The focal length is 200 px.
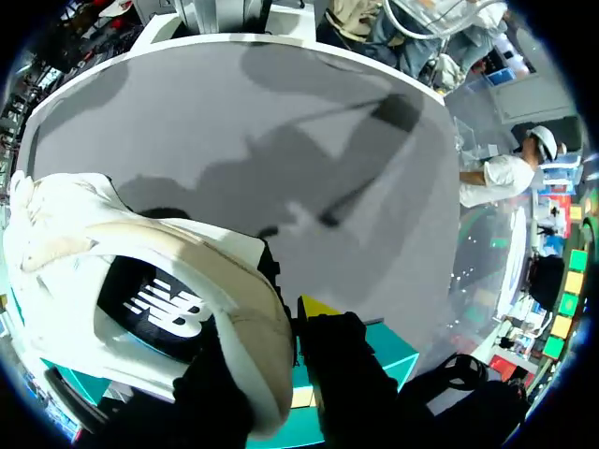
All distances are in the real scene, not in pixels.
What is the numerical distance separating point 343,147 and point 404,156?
0.161 meters

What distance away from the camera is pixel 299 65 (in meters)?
0.316

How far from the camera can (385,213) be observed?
0.370m

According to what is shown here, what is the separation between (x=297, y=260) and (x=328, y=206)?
108mm

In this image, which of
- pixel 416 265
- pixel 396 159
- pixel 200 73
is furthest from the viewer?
pixel 416 265

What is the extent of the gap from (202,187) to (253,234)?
11.5cm

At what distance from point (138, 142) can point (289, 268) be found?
37.0 cm

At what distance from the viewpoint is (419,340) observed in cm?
44.1

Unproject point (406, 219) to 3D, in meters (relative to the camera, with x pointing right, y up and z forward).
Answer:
(0.247, 0.010, 0.384)

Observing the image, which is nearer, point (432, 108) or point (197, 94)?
point (197, 94)

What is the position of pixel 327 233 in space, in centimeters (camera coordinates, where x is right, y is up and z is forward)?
(5.9, -1.6, 34.6)

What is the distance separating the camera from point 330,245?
349mm

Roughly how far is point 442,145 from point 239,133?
0.524m

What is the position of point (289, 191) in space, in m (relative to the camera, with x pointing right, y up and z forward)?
(-0.007, 0.055, 0.327)

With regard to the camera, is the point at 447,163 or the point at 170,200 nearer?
the point at 170,200

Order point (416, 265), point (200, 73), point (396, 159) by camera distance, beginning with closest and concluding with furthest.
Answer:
point (200, 73) → point (396, 159) → point (416, 265)

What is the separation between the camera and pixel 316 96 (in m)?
0.327

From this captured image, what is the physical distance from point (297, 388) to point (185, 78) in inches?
22.43

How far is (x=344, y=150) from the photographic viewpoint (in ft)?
1.128

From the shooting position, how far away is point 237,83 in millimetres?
294

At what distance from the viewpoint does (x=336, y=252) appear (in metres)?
0.352

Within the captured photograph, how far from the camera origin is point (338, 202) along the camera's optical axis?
13.64 inches
